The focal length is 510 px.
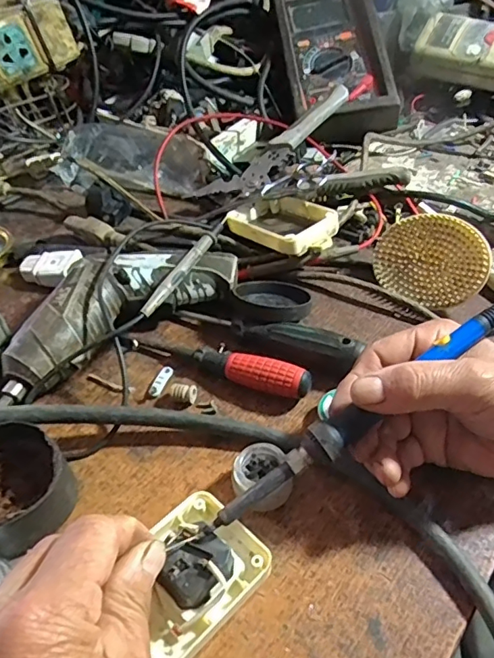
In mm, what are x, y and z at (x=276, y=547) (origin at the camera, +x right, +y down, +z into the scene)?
(17, 121, 273)

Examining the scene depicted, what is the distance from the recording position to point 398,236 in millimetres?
410

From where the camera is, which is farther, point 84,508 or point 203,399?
point 203,399

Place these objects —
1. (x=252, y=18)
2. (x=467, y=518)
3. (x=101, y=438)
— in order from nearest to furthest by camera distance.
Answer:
(x=467, y=518) → (x=101, y=438) → (x=252, y=18)

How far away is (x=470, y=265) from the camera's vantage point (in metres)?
0.380

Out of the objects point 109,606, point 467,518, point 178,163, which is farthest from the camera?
point 178,163

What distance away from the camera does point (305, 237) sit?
0.406 meters

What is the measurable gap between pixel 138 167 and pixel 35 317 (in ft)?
0.817

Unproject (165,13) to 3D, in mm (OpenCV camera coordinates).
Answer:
(-82, -334, 572)

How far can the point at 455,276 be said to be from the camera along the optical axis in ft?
1.265

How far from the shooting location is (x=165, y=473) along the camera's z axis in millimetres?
312

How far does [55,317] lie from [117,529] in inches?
6.91

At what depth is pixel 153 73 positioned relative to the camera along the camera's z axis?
0.574 m

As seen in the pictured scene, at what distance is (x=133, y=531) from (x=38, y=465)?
102mm

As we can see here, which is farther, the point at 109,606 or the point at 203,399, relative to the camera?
the point at 203,399

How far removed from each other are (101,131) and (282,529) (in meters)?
0.437

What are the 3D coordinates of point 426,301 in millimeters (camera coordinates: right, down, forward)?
(145, -22, 392)

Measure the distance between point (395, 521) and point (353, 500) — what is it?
27mm

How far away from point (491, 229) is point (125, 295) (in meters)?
0.313

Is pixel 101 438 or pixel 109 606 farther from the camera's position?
pixel 101 438

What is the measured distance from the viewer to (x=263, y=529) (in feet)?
0.922

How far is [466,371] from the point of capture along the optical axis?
0.789ft

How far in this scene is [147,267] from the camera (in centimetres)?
39.2
